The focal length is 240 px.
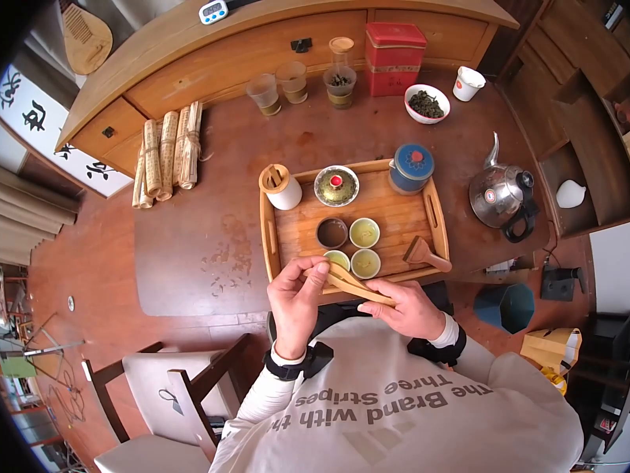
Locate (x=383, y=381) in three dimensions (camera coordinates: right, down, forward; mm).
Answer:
(85, 188, 265)

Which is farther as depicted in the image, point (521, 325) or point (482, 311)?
point (482, 311)

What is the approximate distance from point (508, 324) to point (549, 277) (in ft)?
2.29

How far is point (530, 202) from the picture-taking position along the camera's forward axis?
1.050 feet

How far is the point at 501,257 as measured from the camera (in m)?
0.46

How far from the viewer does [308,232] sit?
1.642 ft

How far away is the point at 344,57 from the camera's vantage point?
466 millimetres

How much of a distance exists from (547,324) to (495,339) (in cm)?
34.8

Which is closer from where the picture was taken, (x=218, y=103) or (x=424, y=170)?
(x=424, y=170)

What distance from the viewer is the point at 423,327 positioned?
299mm

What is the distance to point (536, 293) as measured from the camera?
0.94m

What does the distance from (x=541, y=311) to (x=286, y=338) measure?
1433 mm

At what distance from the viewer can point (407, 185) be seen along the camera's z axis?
16.11 inches

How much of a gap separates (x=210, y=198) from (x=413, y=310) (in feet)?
1.69

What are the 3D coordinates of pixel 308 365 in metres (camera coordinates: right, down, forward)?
(-0.013, 0.205, 0.348)

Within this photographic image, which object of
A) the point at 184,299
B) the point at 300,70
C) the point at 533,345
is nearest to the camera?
the point at 300,70

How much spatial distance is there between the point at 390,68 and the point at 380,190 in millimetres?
298

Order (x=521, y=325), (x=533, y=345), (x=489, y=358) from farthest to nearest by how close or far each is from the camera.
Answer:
(x=533, y=345) > (x=521, y=325) > (x=489, y=358)

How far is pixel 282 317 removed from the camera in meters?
0.30

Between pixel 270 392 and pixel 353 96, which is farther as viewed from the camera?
pixel 353 96

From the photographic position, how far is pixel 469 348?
301 mm

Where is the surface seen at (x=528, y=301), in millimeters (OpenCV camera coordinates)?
(936, 288, 730)

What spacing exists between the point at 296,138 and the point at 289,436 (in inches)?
22.51
